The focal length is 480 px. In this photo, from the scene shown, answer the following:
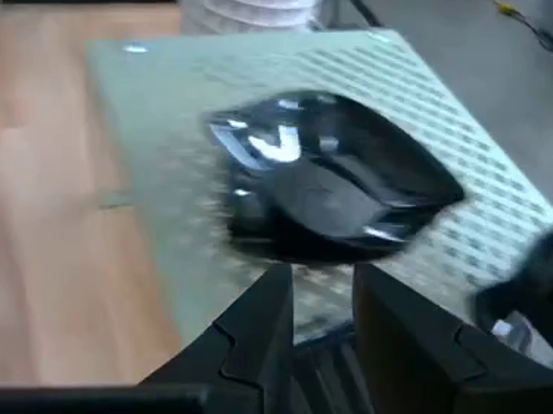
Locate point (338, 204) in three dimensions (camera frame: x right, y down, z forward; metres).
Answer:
(0.025, -0.001, 0.190)

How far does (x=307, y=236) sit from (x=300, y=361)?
0.046 metres

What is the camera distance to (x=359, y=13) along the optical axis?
7.613 ft

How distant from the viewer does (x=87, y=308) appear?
0.305 meters

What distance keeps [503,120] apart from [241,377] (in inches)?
90.65

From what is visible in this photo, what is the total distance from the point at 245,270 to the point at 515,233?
147 millimetres

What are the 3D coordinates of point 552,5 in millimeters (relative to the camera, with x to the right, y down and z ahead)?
(1783, -1306, 3019)

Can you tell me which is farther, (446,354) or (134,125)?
(134,125)

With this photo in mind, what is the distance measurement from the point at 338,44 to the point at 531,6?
324.4cm

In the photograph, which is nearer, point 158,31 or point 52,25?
point 52,25

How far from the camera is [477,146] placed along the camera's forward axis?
28.2cm

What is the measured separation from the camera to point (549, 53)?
2600 mm

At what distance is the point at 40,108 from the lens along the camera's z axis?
394mm

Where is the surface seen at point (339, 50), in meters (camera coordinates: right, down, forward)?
(0.041, -0.102, 0.309)

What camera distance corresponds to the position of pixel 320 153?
0.208 metres

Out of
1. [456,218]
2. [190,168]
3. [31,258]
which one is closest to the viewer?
[190,168]

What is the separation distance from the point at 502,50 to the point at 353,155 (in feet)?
8.755

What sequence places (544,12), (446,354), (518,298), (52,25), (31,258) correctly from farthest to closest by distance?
(544,12) > (52,25) > (31,258) > (518,298) > (446,354)

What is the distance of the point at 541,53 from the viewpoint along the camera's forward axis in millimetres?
2575

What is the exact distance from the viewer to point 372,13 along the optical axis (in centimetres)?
236.1

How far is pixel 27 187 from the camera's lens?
346 millimetres

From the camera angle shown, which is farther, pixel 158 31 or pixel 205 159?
pixel 158 31
